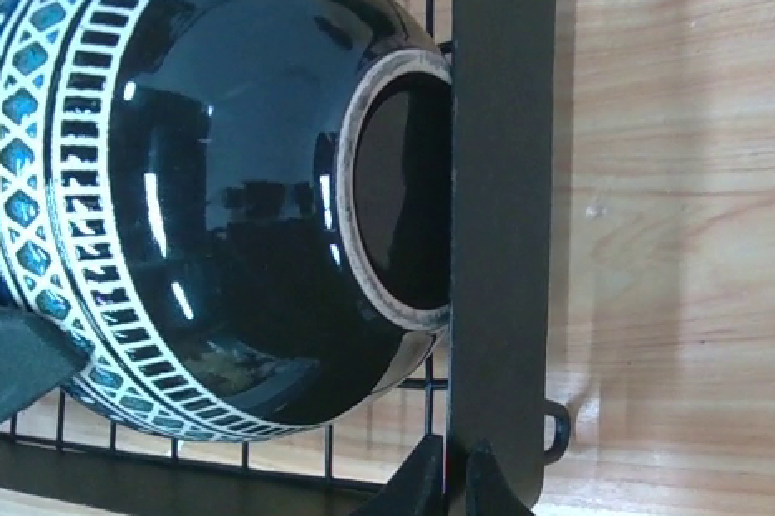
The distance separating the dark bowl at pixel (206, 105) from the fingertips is 80 millimeters.
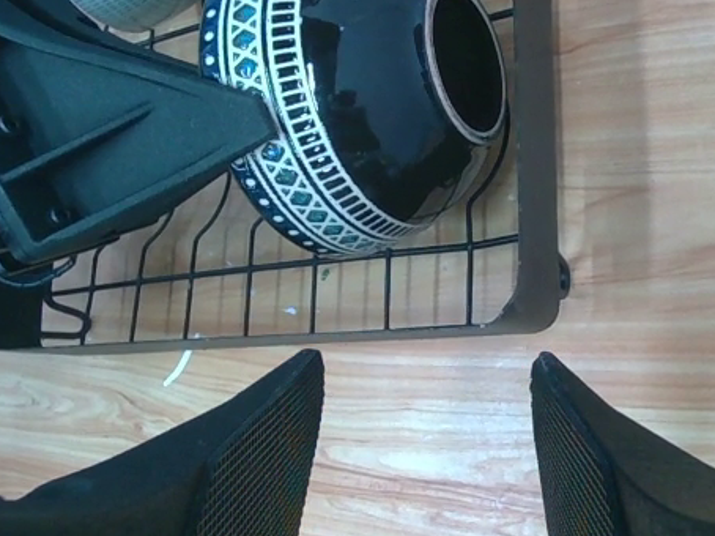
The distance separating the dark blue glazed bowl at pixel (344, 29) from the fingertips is 102 millimeters.
